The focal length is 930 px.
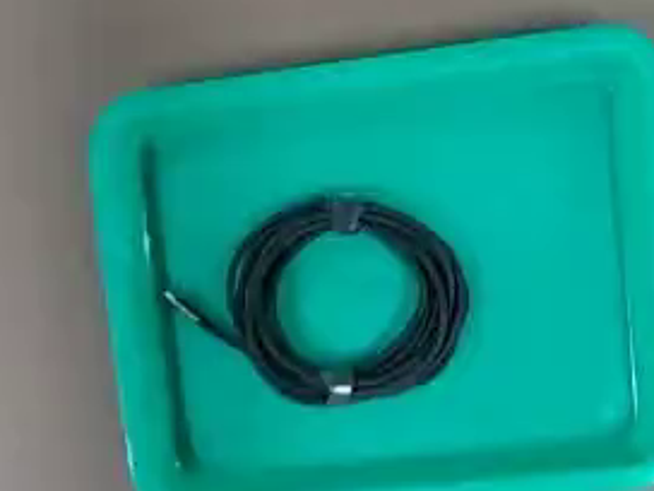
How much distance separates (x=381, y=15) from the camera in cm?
57.4

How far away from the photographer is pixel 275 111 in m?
0.567

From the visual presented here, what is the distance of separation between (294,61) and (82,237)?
0.170 metres

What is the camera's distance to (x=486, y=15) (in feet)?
1.875

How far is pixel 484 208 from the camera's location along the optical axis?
0.577m

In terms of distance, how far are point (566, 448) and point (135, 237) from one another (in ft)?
0.958

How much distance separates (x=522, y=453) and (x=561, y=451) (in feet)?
0.075

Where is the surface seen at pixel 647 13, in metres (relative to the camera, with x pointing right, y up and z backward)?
(0.182, 0.132, -0.570)

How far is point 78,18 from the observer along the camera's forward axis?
578mm

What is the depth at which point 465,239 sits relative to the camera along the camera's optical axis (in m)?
0.578

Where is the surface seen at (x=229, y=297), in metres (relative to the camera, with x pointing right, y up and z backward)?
(-0.061, -0.032, -0.570)

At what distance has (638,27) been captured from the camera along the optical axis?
22.42 inches

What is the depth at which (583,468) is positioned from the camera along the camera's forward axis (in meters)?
0.560

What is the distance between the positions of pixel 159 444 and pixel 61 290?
0.386ft

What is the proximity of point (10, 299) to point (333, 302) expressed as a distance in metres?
0.207

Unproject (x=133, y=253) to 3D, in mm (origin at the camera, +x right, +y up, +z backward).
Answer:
(-118, -5, -561)

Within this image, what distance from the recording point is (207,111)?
55.7 centimetres

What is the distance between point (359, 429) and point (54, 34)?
31.2cm
